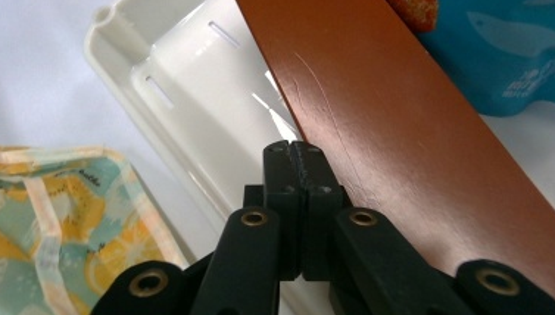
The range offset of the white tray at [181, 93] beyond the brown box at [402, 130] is 103 mm.
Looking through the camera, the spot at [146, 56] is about 213 mm away.
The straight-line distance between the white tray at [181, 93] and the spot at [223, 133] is 43 mm.
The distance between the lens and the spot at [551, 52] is 105 mm.
